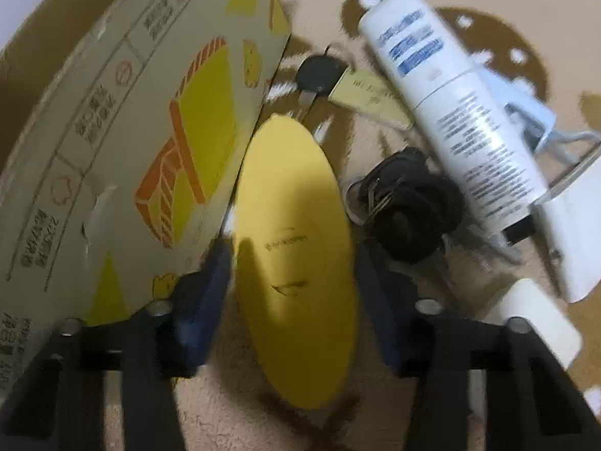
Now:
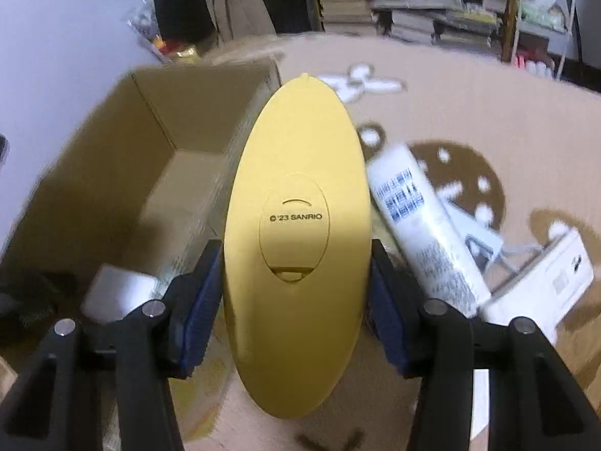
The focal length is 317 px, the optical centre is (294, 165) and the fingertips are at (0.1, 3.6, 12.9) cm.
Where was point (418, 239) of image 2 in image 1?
[438, 99]
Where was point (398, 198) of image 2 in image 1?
[405, 45]
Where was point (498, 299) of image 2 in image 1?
[557, 194]
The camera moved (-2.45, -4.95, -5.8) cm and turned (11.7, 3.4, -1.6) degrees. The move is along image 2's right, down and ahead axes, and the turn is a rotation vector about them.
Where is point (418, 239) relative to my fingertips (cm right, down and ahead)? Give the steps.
Same point in image 1: (438, 99)
Lens distortion: too large to triangulate
Estimated depth ~ 19.4 cm
Right of the camera ~ 8.2 cm
Down from the camera ~ 4.9 cm
From the fingertips = (right, down, depth) - fingertips = (8.2, 4.9, 19.4) - (0.1, 3.6, 12.9) = (8.1, 1.3, 6.5) cm
Would closing now pinch that exact spot? no
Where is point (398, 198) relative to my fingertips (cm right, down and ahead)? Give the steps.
Same point in image 1: (405, 45)
Lens distortion: too large to triangulate
Estimated depth ~ 20.7 cm
Right of the camera ~ 7.1 cm
Down from the camera ~ 2.3 cm
From the fingertips = (right, down, depth) - fingertips = (7.1, 2.3, 20.7) - (0.1, 3.6, 12.9) = (7.0, -1.3, 7.8) cm
Would closing now pinch that exact spot? no
